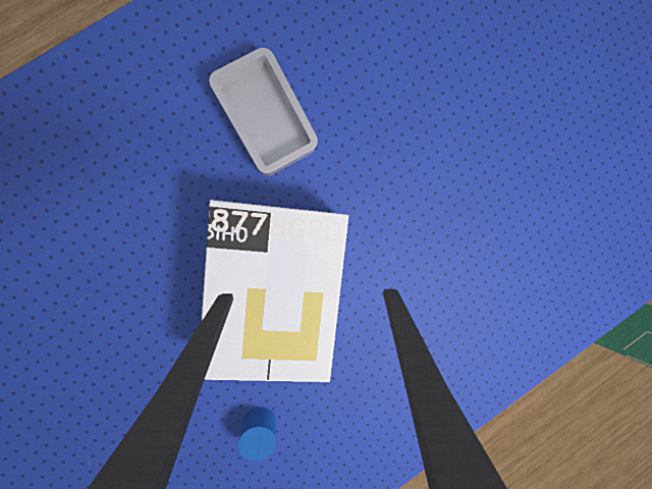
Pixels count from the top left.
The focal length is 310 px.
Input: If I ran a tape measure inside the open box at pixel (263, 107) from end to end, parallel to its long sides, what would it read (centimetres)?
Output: 7.4
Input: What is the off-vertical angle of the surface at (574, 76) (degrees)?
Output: 90
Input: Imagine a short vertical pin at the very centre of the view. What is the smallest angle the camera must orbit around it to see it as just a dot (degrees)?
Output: 11
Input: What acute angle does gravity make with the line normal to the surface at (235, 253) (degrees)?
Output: 0
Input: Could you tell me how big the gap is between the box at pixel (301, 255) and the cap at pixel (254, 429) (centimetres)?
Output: 5.6
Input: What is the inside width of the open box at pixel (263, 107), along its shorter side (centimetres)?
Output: 4.3
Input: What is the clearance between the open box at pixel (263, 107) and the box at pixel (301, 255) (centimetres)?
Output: 2.6
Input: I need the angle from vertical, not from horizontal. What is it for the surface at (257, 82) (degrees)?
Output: 90
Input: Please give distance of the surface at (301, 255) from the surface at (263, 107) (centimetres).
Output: 13.1
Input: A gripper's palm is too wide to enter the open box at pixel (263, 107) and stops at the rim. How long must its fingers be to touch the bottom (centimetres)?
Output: 1.7
